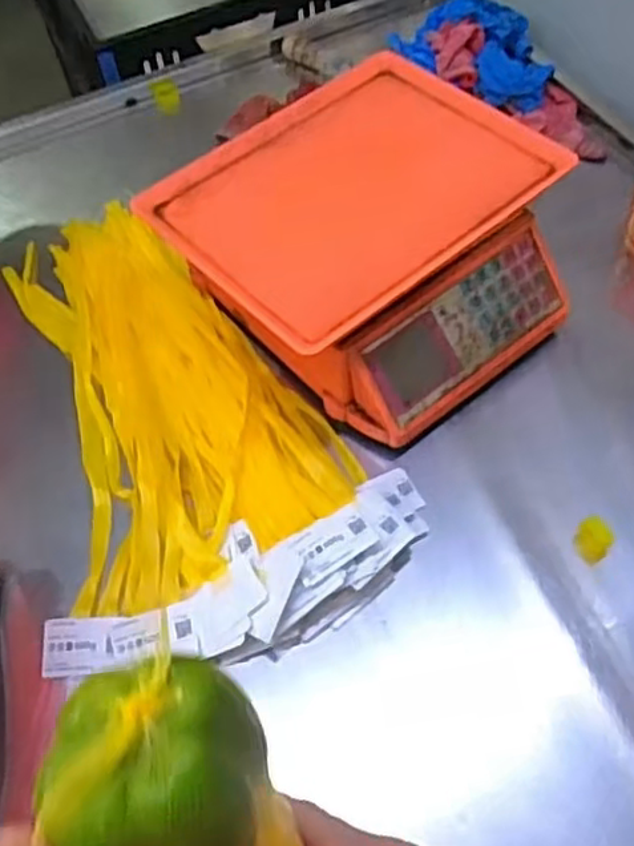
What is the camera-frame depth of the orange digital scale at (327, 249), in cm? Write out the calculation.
Edge pixels: (284, 106), (518, 362)
Real size across the view: about 30.3 cm
Size in pixels = sqrt((518 - 284)^2 + (362 - 106)^2) = 347 px
Focal length: about 830 px
Depth = focal length * real size / size in pixels = 830 * 30.3 / 347 = 72.5 cm
